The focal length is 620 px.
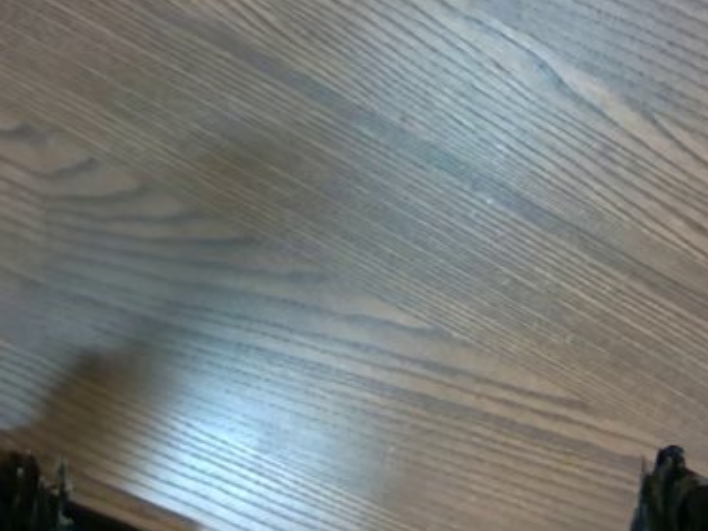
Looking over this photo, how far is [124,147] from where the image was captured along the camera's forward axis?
1.094 feet

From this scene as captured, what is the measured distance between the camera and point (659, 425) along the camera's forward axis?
386mm

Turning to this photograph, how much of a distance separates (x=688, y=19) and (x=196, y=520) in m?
0.409

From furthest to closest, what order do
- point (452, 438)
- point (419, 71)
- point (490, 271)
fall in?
point (452, 438), point (490, 271), point (419, 71)

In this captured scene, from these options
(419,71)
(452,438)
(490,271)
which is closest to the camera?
(419,71)

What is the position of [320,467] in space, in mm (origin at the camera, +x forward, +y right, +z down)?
(385, -21, 126)

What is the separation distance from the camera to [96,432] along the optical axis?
0.373m

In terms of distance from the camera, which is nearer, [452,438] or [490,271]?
[490,271]

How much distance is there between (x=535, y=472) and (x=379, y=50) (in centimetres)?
27.3

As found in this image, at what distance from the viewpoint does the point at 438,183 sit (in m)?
0.345

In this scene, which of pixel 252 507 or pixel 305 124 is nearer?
pixel 305 124

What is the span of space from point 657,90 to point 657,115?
0.043 ft

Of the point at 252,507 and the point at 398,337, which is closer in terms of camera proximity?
the point at 398,337

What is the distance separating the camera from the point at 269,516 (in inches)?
15.43

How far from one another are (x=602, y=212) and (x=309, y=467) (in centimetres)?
23.2

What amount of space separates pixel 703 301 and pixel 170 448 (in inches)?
13.15

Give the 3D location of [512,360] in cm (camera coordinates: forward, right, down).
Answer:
(37.2, 9.6, 5.7)

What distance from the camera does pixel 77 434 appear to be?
37.3cm

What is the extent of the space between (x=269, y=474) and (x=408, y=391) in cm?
10.2

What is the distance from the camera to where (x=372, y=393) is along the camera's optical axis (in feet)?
1.226

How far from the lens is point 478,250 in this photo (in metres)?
0.355

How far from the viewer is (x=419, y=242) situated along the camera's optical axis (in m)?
0.352

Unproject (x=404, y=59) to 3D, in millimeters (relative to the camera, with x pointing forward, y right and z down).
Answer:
(328, 27, -109)
